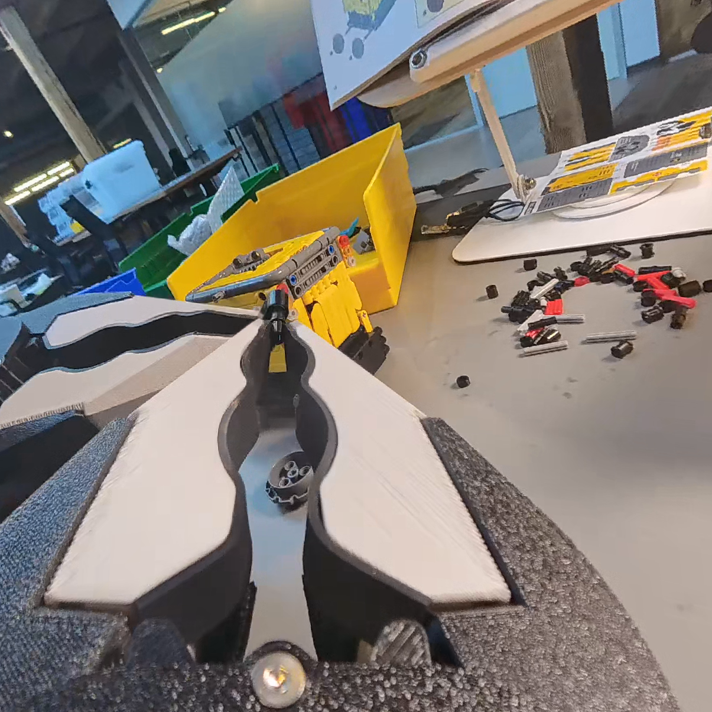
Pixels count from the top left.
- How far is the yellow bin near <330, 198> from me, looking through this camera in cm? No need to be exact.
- ~65cm
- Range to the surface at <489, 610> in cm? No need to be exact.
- ~7cm
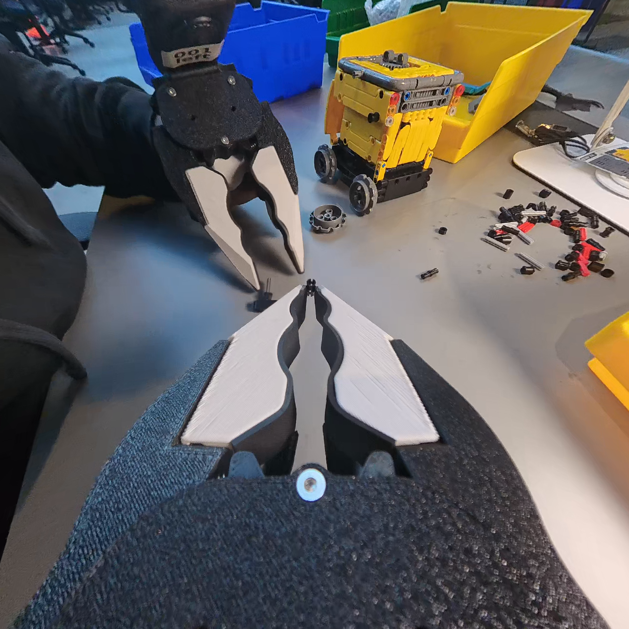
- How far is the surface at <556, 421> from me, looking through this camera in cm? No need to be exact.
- ~17cm
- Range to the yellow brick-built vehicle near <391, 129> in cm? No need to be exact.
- ~25cm
